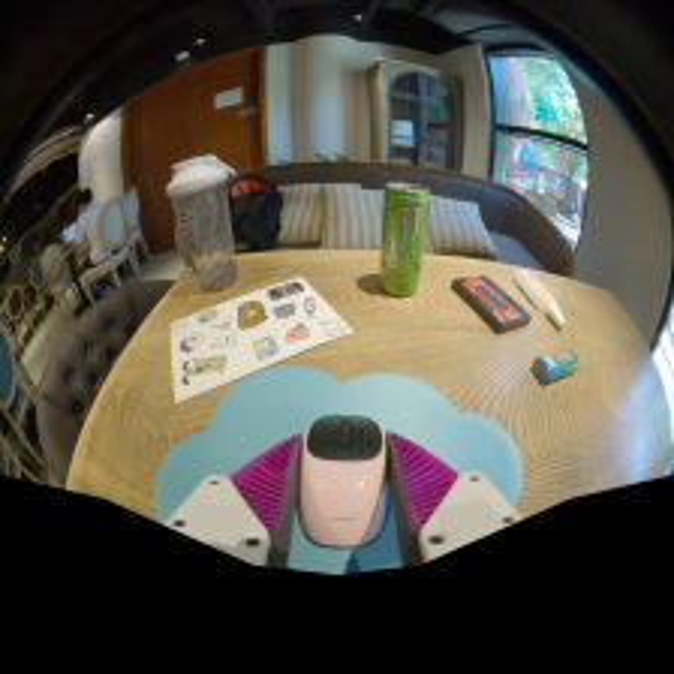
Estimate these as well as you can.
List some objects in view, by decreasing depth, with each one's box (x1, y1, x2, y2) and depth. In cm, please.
striped cushion: [277, 184, 325, 247], 113.3 cm
black backpack: [229, 175, 283, 250], 110.6 cm
striped cushion: [322, 184, 385, 250], 101.0 cm
striped cushion: [430, 196, 499, 259], 98.2 cm
white tube: [515, 268, 566, 328], 37.1 cm
black and red box: [451, 277, 530, 334], 31.2 cm
green beverage can: [379, 184, 430, 295], 29.5 cm
white sticker sheet: [172, 277, 352, 403], 29.4 cm
clear plastic shaker bottle: [165, 156, 238, 292], 27.1 cm
blue cloud-shaped mat: [153, 367, 524, 575], 23.3 cm

